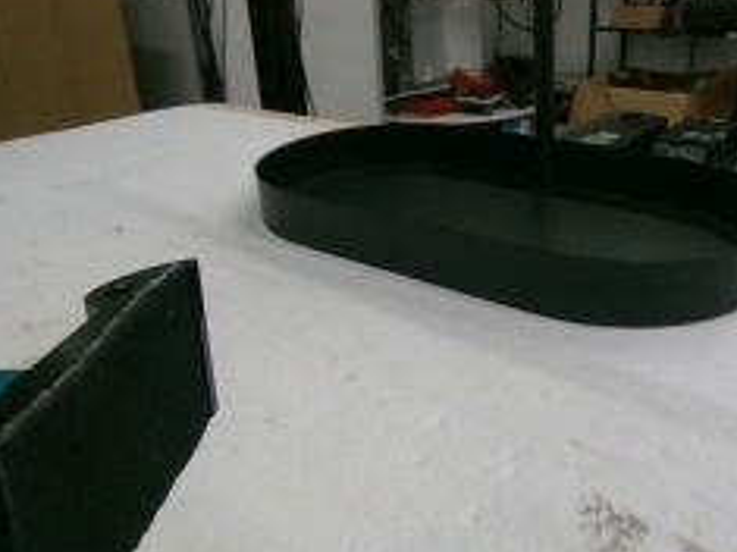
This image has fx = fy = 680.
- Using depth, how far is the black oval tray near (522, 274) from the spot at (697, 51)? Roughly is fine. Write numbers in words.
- Three hundred thirteen centimetres.
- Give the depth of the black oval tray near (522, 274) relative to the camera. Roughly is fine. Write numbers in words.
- Twenty-eight centimetres.
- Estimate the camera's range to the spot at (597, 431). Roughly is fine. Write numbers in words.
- Twenty-one centimetres.
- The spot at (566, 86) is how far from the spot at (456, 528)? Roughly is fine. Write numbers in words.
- Three hundred forty-eight centimetres.
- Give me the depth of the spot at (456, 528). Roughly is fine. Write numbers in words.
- Eighteen centimetres.
